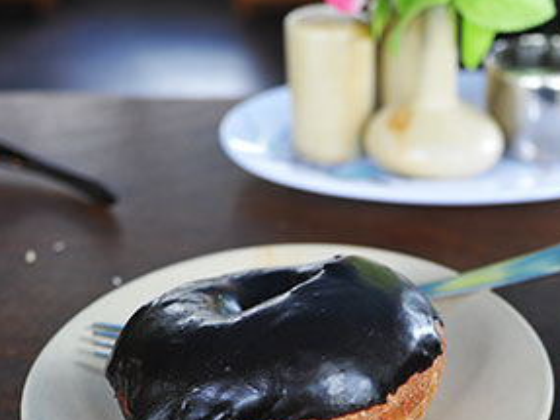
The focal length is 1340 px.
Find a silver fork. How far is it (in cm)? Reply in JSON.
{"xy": [434, 290], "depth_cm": 48.7}
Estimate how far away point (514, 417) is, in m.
0.422
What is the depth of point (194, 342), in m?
0.398
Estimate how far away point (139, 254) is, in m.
0.567
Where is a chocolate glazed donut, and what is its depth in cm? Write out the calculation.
Location: (278, 370)
Endpoints: (118, 397), (441, 346)
Span in the image = √((441 - 118)² + (397 - 346)²) = 327 px
True span ≈ 9.8 cm
Depth = focal length × true span / span in the image = 1340 × 9.8 / 327 = 40.2 cm
